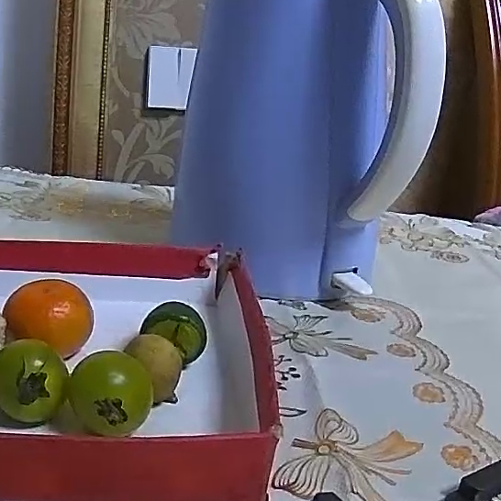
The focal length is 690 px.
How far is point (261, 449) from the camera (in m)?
0.23
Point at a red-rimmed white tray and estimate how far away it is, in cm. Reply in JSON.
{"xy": [205, 452], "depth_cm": 22.9}
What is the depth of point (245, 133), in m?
0.41
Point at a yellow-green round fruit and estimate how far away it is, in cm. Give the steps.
Location: (107, 386)
Edge pixels: (68, 394), (152, 394)
Span in pixels = 152 - 68 = 84 px
Actual span ≈ 3.4 cm
Distance = focal length * actual span / span in pixels = 690 * 3.4 / 84 = 27.9 cm
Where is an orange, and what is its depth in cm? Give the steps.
Location: (51, 307)
Edge pixels: (9, 298), (91, 329)
Span in pixels = sqrt((91 - 9)^2 + (329 - 298)^2) = 88 px
Actual span ≈ 4.3 cm
Distance = focal length * actual span / span in pixels = 690 * 4.3 / 88 = 33.7 cm
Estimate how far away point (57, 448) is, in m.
0.22
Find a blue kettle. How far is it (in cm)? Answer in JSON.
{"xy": [296, 159], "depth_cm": 40.7}
